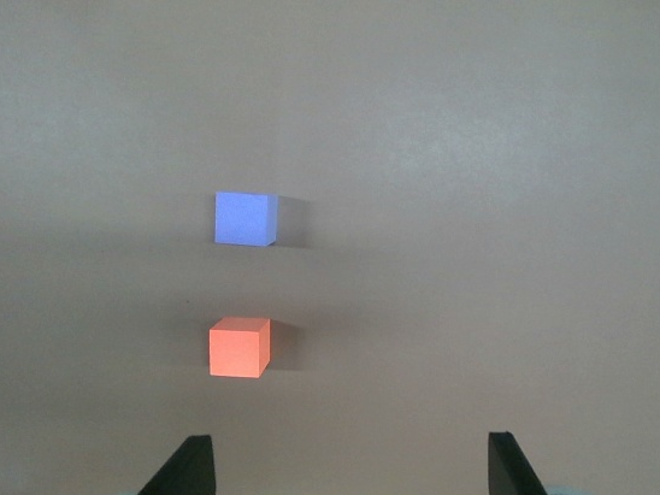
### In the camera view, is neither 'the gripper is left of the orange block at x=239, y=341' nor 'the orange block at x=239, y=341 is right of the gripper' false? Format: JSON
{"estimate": "no"}

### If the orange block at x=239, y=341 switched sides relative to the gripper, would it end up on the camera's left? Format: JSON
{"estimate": "no"}

